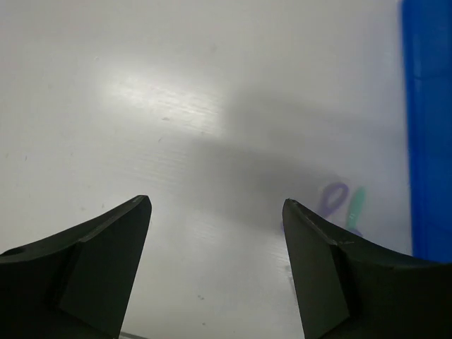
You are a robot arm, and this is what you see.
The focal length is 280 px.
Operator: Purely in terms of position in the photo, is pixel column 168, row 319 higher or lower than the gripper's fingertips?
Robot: lower
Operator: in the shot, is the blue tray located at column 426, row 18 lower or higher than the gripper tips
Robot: higher
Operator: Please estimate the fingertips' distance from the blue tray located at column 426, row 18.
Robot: approx. 28.7 centimetres
